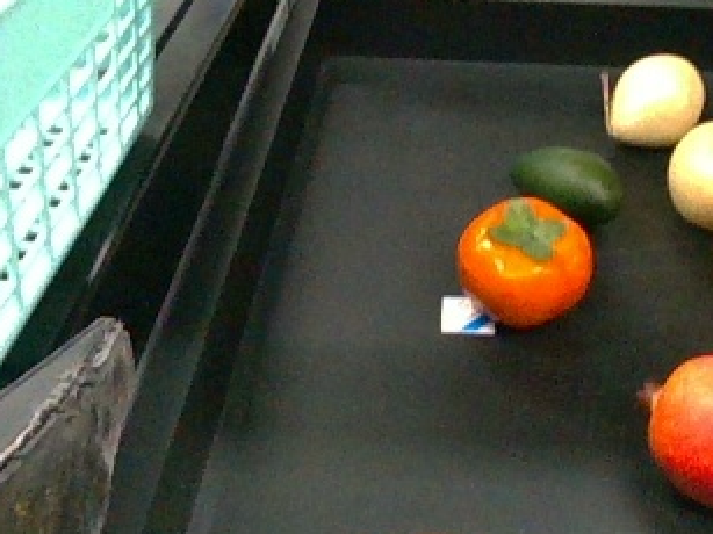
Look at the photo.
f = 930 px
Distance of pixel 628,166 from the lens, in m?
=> 0.780 m
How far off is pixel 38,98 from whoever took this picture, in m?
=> 0.369 m
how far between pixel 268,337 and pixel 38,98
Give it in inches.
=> 11.2 in
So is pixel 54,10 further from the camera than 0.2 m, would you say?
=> Yes
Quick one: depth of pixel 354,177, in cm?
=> 76.9 cm
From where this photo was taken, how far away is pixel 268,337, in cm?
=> 62.2 cm
